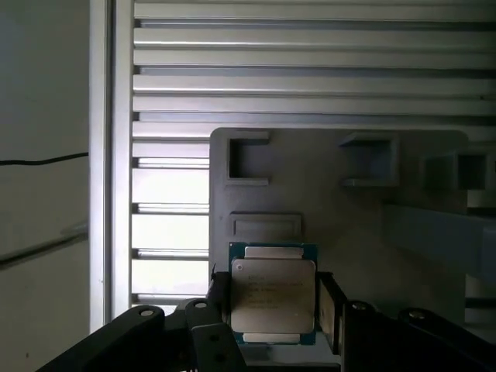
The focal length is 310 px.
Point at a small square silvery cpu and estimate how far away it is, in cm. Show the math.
Location: (273, 275)
Endpoints: (271, 342), (273, 244)
Span in pixels = sqrt((273 - 271)^2 + (342 - 244)^2) = 98 px
True span ≈ 4.9 cm
Distance = focal length * true span / span in pixels = 310 * 4.9 / 98 = 15.5 cm
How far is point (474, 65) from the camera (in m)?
0.259
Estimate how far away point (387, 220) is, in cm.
24.3
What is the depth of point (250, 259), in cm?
15.2
